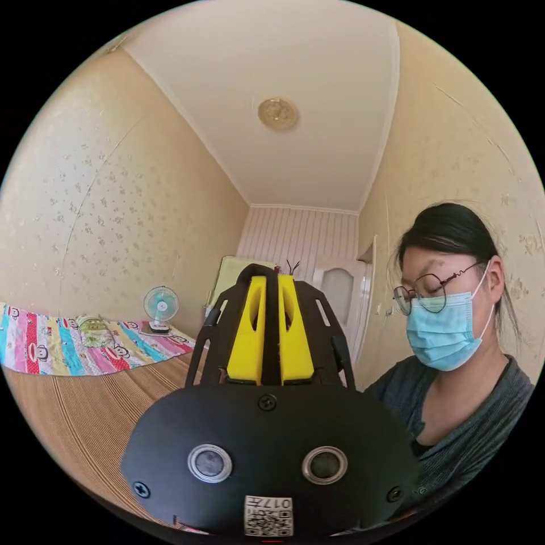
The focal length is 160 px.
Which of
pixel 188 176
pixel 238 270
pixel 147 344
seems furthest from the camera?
pixel 238 270

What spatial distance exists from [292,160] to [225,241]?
1.84m

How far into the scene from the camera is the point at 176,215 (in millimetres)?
1831

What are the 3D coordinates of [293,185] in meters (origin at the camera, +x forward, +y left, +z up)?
(2.614, -0.323, 1.696)

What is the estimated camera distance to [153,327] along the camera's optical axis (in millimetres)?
1438

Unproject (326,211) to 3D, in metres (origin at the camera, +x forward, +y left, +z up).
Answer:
(2.922, -1.004, 1.336)

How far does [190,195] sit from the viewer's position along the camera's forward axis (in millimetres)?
1963

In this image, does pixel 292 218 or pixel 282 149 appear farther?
pixel 292 218

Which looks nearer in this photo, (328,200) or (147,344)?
(147,344)

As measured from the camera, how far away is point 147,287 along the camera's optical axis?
5.165ft

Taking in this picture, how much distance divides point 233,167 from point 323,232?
204.3 centimetres

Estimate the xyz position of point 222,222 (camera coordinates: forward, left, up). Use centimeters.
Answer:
(273.2, 97.9, 103.6)

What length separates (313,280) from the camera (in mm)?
2734

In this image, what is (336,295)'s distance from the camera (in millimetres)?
2611

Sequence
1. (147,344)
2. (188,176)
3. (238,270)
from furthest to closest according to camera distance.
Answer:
(238,270) → (188,176) → (147,344)

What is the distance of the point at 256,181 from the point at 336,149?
1.58 meters

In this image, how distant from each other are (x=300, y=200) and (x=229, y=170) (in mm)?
1495

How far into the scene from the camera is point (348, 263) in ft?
8.55

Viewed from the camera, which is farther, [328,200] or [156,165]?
[328,200]

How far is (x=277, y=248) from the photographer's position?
301.2 cm

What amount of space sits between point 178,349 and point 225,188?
107.36 inches

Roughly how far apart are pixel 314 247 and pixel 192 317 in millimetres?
2407

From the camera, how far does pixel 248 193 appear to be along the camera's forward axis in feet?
10.10
